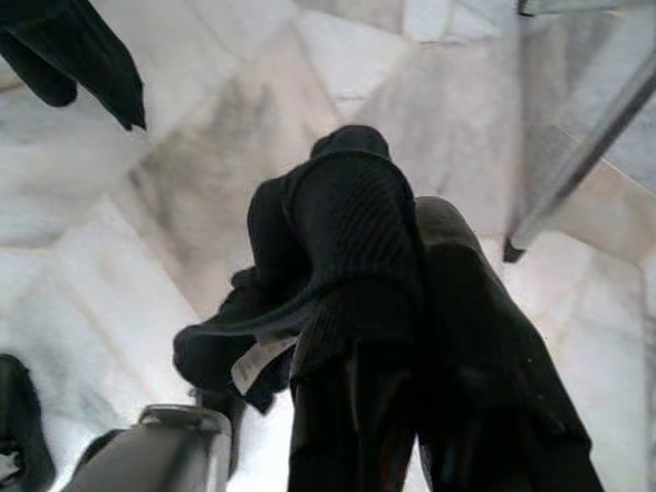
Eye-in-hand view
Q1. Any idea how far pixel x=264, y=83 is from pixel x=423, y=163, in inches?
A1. 10.6 inches

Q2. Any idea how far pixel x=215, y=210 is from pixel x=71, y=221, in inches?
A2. 7.8 inches

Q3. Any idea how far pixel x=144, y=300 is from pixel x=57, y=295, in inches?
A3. 4.6 inches

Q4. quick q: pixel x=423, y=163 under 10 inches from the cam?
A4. No

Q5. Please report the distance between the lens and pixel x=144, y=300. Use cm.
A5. 62.7 centimeters

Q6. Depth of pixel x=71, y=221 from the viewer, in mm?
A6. 629 millimeters

